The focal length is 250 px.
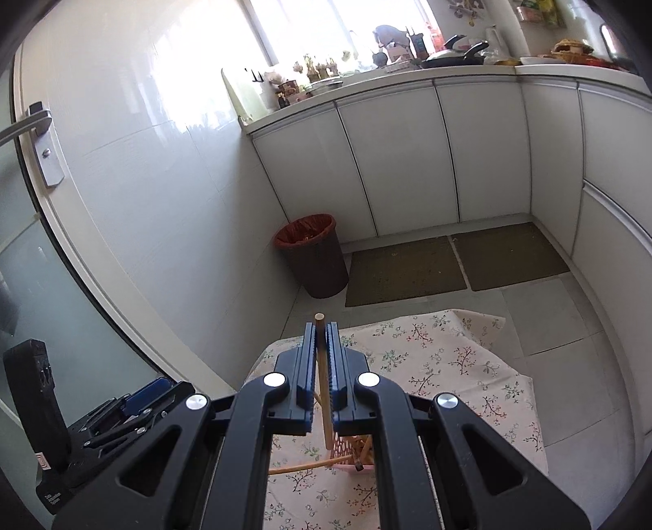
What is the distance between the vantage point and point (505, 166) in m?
0.80

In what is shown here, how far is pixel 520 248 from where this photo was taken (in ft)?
2.82

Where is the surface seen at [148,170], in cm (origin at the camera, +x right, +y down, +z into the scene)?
(-45.0, -25.8, 50.2)

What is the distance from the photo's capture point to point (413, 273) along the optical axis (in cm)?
101.5

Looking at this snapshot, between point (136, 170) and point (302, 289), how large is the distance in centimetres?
89.3

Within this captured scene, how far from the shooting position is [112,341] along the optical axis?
0.30 meters

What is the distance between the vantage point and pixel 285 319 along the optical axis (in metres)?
1.05

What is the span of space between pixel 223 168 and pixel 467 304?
39.17 inches

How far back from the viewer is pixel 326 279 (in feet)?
3.43

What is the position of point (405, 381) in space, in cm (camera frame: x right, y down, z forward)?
(15.3, 20.4, 41.1)

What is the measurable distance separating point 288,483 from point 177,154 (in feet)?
2.77

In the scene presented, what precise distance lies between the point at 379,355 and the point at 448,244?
0.82 m

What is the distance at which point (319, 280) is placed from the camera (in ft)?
3.42

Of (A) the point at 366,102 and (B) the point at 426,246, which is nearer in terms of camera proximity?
(A) the point at 366,102

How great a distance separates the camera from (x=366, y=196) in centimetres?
105.3

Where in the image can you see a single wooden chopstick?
(322, 367)

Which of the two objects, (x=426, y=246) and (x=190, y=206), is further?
(x=426, y=246)

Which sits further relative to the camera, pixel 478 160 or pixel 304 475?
pixel 478 160
